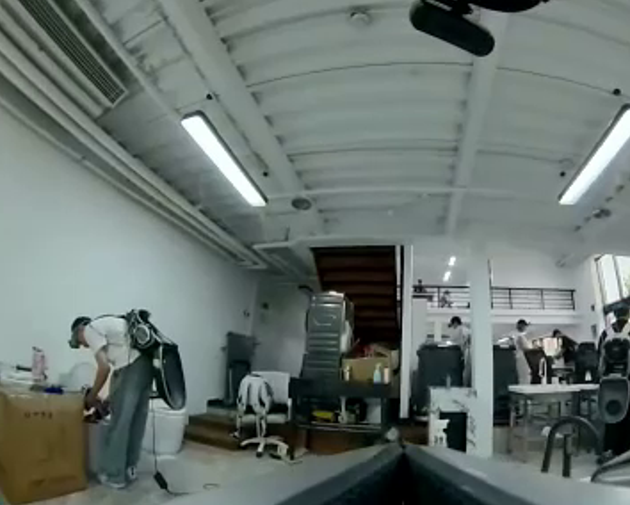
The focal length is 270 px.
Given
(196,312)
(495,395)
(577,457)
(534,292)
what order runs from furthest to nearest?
1. (534,292)
2. (196,312)
3. (495,395)
4. (577,457)

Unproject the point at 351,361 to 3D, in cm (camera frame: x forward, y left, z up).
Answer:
(305.3, -39.5, -131.0)

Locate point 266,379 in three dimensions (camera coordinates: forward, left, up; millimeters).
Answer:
(3108, 655, -1496)

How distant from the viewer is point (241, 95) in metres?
2.11

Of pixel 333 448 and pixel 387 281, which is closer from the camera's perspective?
pixel 333 448

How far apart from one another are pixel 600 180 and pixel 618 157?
405 millimetres

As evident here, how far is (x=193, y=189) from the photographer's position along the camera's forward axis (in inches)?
139.79

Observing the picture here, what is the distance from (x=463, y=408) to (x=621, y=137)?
2779 millimetres

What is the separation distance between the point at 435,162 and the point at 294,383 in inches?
108.54

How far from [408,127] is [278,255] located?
3017mm

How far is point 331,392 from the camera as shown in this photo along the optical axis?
8.544ft

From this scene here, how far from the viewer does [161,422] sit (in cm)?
238.6

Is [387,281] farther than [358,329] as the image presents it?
No

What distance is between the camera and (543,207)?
8.509 feet

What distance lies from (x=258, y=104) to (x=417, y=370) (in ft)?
11.36

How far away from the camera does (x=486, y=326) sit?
8.837 feet

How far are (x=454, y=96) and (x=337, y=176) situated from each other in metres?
1.50

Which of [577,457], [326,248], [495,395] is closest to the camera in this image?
[577,457]

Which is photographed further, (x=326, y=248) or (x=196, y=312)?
(x=326, y=248)

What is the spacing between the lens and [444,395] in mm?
2150

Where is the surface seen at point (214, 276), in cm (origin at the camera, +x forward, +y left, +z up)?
(435.1, 158.2, -33.8)

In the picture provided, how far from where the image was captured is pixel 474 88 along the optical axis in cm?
157.1

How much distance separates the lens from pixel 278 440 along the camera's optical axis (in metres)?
2.72
